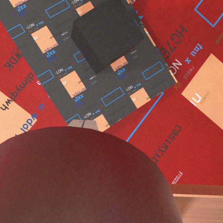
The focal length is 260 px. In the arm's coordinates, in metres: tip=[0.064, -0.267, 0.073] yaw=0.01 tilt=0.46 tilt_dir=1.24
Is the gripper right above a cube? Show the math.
Cube: at (106, 34)
Spot straight below the gripper: (70, 122)
Error right in the image ≈ 0.027 m
Error up in the image ≈ 0.083 m
Image right, in the arm's axes = (cos(yaw), sin(yaw)) = (cos(0.01), sin(0.01)) = (1.000, 0.010)
Image up, in the arm's axes = (-sin(yaw), cos(yaw)) = (-0.010, 1.000)
Move = error right × image right + error up × image up = 0.027 × (1.000, 0.010) + 0.083 × (-0.010, 1.000) = (0.026, 0.083) m
Target = tip + move = (0.064, -0.267) + (0.026, 0.083) = (0.090, -0.184) m
Distance to move = √(0.026² + 0.083²) = 0.087 m
Lined up (within 0.02 m)? 0.087 ≥ 0.02, so no
